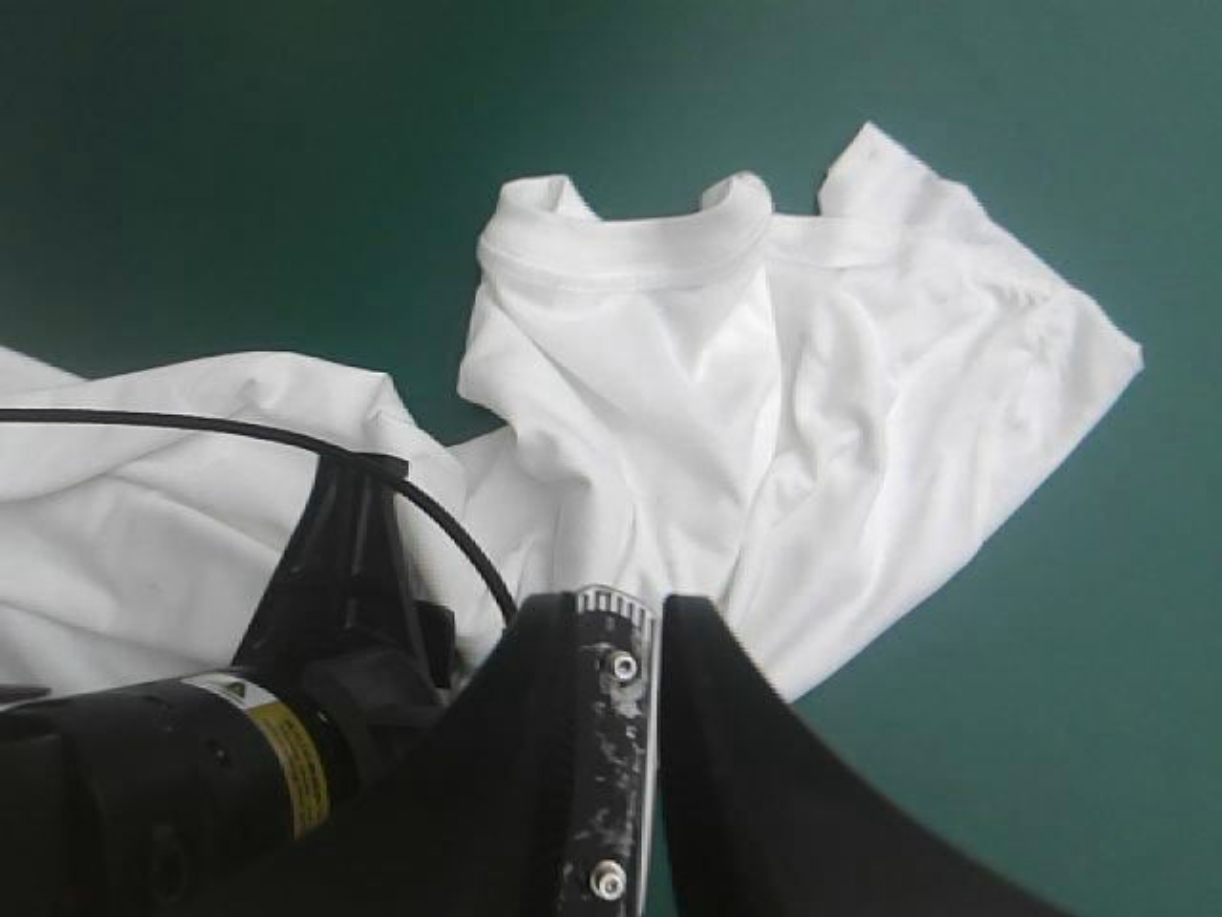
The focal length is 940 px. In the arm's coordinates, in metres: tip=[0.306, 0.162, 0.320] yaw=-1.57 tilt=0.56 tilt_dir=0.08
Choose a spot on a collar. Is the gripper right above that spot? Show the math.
Collar: pixel (716, 237)
Spot straight below the gripper: (636, 620)
Gap right in the picture ≈ 0.029 m
Gap up in the picture ≈ 0.149 m
Picture right, in the arm's axes = (cos(yaw), sin(yaw)) = (cos(-1.57), sin(-1.57)) = (0.001, -1.000)
Picture up, in the arm's axes = (-sin(yaw), cos(yaw)) = (1.000, 0.001)
Move = gap right * picture right + gap up * picture up = 0.029 * (0.001, -1.000) + 0.149 * (1.000, 0.001) = (0.149, -0.029) m
Goal = tip + move = (0.306, 0.162) + (0.149, -0.029) = (0.455, 0.133) m
Distance to move = sqrt(0.149^2 + (-0.029)^2) = 0.152 m
Lined up (within 0.02 m)? 0.152 >= 0.02, so no
